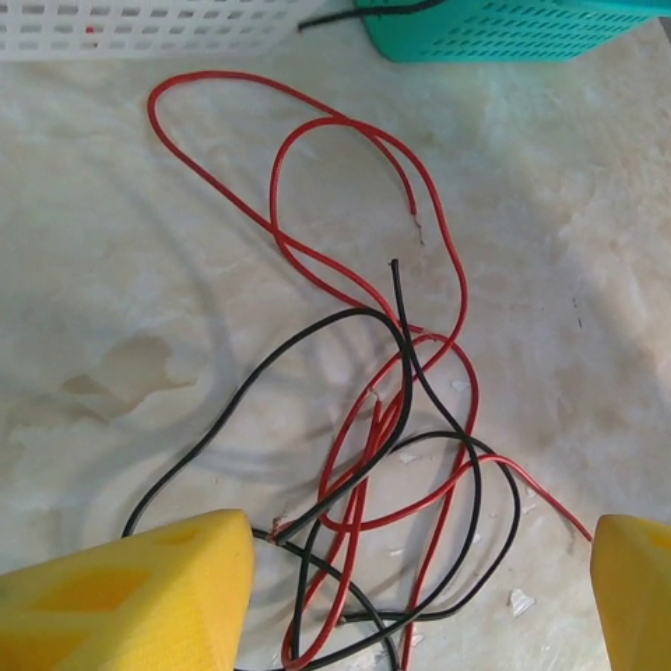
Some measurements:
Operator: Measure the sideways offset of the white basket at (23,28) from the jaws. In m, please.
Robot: Left 0.145 m
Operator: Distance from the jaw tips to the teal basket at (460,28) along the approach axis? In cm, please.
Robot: 27.5 cm
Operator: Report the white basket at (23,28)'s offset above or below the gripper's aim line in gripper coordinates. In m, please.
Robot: Up 0.087 m
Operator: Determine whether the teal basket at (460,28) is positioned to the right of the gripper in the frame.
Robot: Yes
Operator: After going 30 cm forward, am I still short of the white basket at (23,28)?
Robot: No
